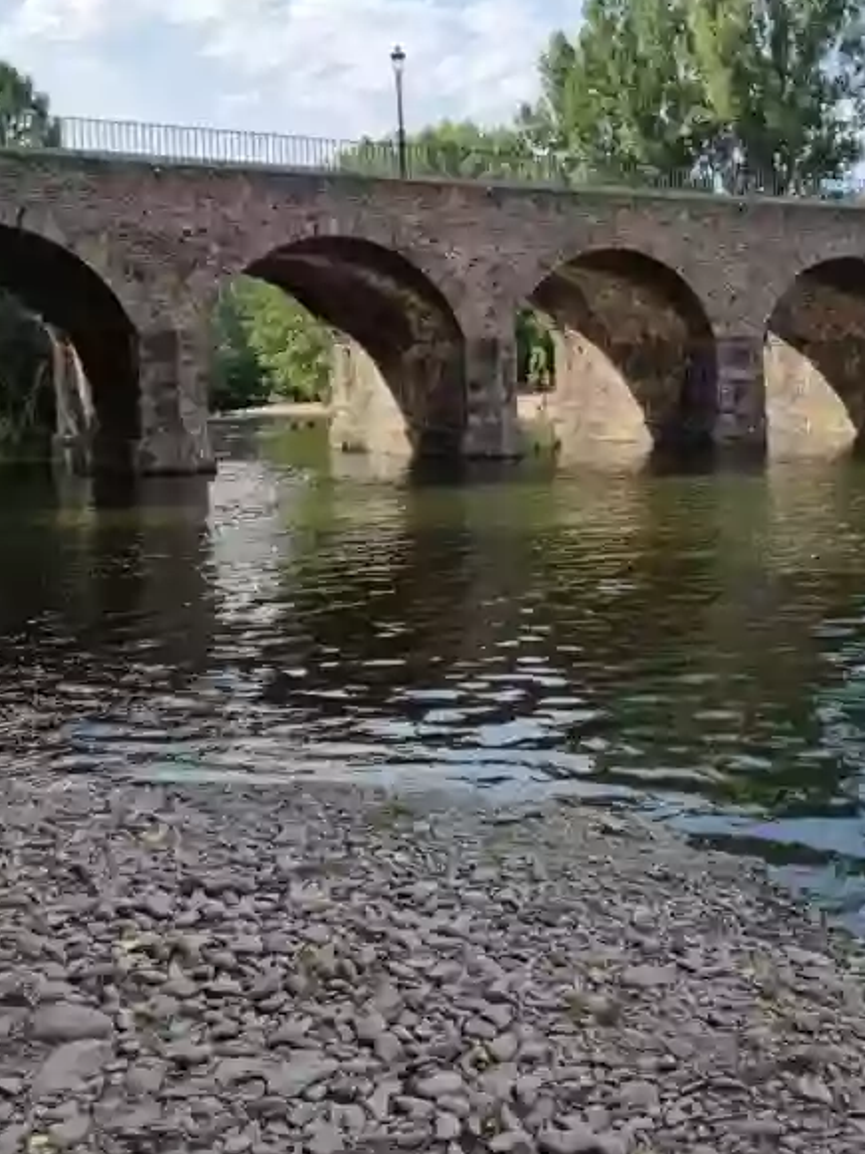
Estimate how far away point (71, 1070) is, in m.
4.656
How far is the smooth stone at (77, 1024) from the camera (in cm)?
494.1
